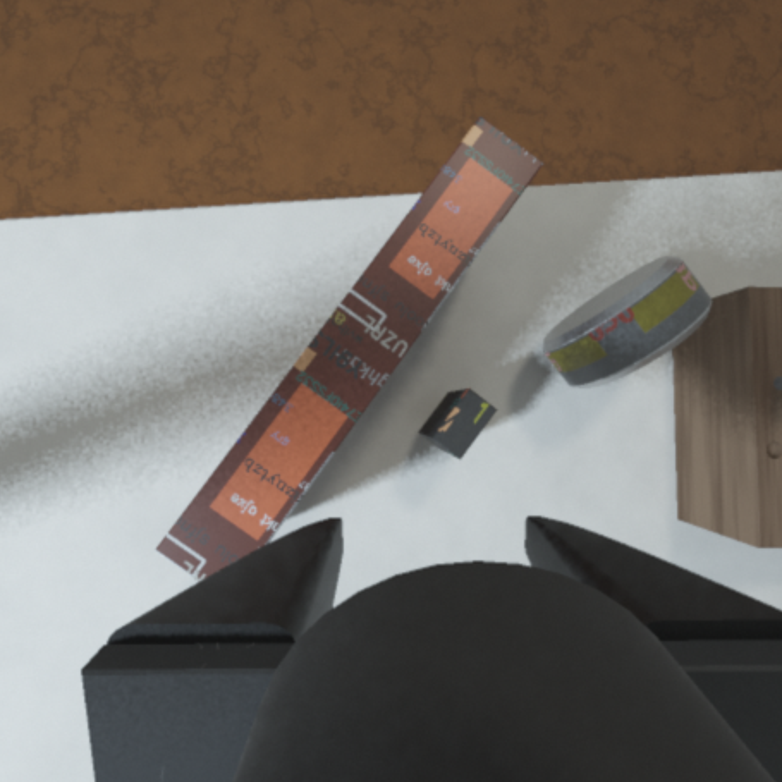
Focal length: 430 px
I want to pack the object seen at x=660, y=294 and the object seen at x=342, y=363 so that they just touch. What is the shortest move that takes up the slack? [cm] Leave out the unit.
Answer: 6.3
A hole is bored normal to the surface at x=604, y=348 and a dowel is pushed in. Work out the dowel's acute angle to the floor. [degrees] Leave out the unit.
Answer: 42
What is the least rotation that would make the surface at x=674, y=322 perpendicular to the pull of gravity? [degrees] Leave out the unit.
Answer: 4
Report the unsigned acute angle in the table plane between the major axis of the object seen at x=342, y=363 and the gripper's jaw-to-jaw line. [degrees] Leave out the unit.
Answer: 54
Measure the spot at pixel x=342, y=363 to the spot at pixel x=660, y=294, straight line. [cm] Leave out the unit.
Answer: 15.8
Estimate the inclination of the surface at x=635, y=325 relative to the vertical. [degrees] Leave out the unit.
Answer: 65
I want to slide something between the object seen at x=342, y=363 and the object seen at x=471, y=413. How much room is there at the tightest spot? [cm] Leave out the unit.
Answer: 3.7
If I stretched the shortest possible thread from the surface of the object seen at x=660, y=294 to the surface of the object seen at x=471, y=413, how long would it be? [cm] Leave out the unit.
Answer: 4.9
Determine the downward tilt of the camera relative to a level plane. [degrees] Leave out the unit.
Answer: 85
